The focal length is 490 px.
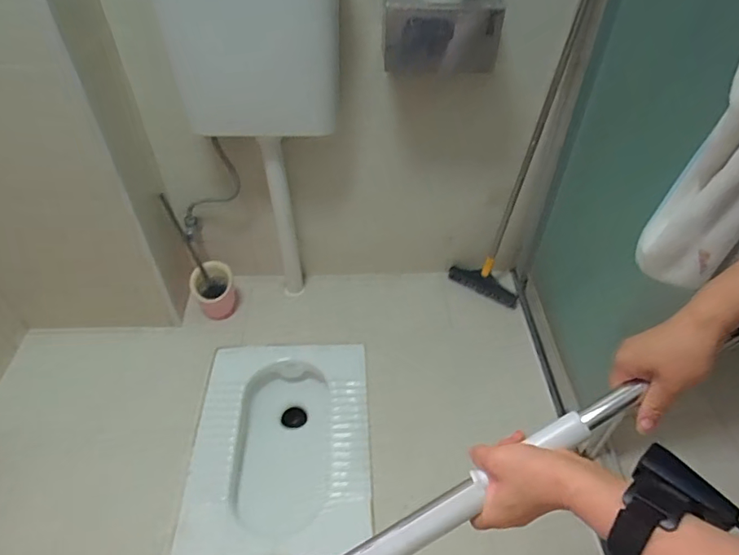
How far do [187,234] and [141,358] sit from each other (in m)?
0.362

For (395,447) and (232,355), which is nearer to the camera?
(395,447)

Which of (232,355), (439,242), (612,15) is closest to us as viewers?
(612,15)

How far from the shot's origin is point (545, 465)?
1.278ft

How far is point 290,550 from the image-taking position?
1.034m

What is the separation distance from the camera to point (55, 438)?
114.0cm

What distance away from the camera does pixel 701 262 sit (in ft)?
2.255

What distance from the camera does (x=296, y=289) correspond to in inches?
61.06

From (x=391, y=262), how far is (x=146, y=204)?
2.397 ft

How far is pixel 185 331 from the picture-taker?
140.8 cm

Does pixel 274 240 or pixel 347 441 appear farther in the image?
pixel 274 240

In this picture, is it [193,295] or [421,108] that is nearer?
[421,108]

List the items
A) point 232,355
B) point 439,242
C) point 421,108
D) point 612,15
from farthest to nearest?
point 439,242, point 232,355, point 421,108, point 612,15

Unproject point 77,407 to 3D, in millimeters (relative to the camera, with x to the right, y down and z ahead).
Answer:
(-708, 317, 1193)

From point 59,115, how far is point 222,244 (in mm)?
524

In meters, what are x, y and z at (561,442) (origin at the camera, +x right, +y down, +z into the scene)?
(0.172, 0.148, 0.434)

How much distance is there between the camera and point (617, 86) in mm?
1191

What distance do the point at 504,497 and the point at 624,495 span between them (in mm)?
91

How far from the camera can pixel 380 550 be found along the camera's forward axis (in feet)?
1.411

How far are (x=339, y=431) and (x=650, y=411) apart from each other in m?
0.890

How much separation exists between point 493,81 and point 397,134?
0.261m

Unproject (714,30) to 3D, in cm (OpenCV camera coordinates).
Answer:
(81.9, -58.5, 114.9)

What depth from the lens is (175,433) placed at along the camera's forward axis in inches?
47.73
